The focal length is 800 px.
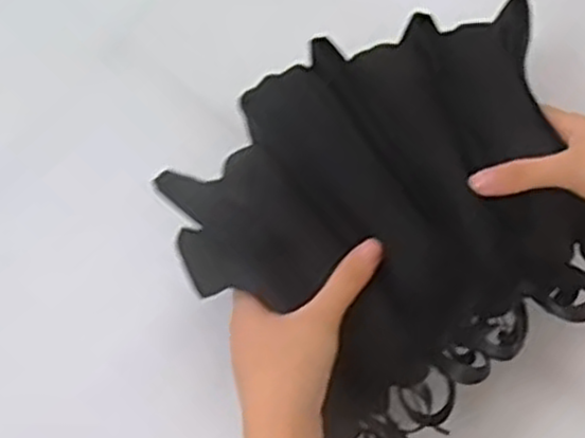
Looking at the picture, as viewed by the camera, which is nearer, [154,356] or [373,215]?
[373,215]

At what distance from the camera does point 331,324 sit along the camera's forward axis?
0.431m

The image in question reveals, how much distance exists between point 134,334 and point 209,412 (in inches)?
3.30

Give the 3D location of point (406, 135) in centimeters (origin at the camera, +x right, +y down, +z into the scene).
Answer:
(6.8, -4.9, 47.1)

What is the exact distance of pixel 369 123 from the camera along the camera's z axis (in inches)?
18.56

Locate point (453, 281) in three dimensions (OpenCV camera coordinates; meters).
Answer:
(0.092, 0.036, 0.453)

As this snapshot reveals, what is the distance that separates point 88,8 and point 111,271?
0.218m

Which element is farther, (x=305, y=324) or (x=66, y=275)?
(x=66, y=275)

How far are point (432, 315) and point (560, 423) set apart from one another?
0.502ft

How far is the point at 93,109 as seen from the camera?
668 millimetres

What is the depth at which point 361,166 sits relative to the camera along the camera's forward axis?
464mm

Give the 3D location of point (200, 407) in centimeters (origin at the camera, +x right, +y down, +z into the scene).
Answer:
(-6.9, 14.4, 61.2)

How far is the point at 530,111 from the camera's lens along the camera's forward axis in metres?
0.484

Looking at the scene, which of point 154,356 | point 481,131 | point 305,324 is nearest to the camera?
point 305,324

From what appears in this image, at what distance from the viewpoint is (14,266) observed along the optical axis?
0.625 meters

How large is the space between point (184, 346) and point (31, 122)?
21.6 centimetres

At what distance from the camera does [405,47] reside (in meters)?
0.506

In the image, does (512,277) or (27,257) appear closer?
(512,277)

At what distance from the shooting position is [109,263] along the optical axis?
643mm

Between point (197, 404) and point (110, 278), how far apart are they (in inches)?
4.77

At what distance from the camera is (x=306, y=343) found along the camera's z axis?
1.385 feet

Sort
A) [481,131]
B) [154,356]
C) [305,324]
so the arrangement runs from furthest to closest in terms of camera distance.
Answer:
[154,356] → [481,131] → [305,324]

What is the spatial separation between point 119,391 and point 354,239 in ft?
0.814
